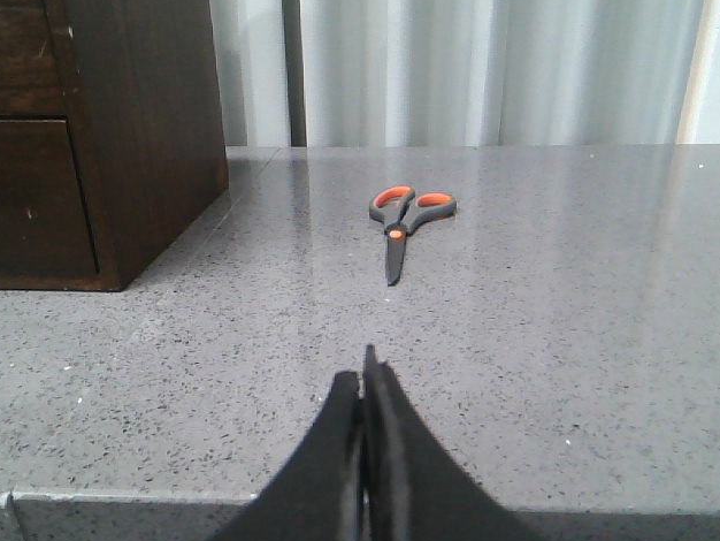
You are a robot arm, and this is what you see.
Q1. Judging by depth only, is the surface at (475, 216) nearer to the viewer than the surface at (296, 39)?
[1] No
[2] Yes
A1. [2] Yes

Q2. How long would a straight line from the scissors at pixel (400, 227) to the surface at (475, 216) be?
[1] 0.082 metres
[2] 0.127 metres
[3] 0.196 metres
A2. [1] 0.082 metres

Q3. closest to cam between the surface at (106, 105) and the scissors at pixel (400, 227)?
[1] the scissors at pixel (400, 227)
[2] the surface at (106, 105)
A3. [2] the surface at (106, 105)

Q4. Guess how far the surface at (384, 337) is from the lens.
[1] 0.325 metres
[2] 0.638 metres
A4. [1] 0.325 metres

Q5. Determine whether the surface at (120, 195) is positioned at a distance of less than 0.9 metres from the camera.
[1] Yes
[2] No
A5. [1] Yes

